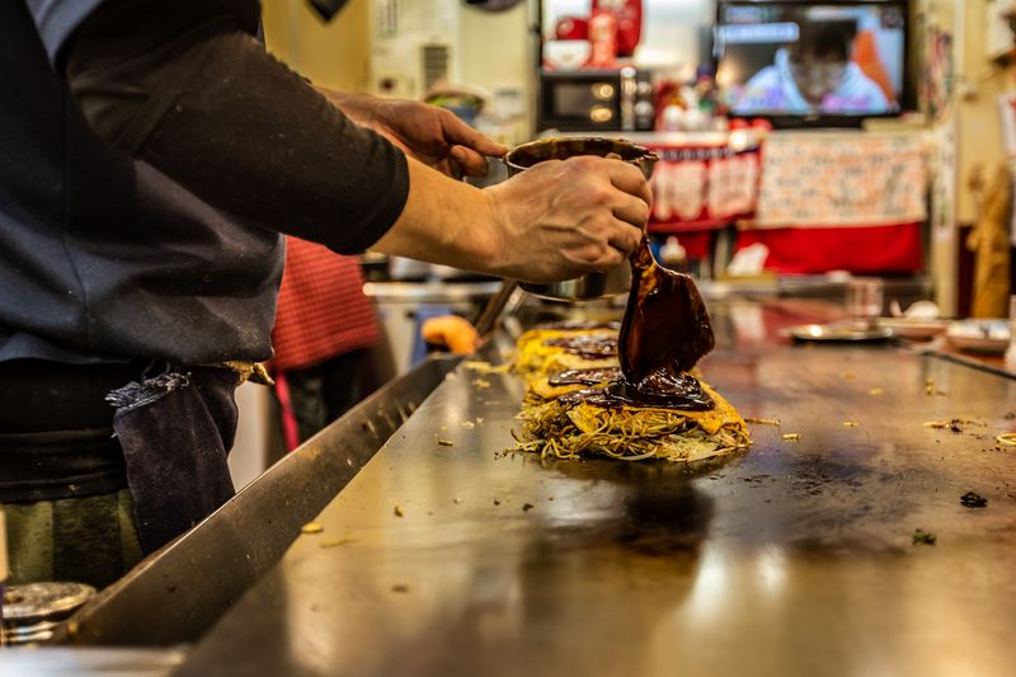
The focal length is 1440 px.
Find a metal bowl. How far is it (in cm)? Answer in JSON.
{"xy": [573, 150], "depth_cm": 113.8}
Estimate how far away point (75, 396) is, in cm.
108.1
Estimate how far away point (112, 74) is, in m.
0.891
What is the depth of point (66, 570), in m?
1.090
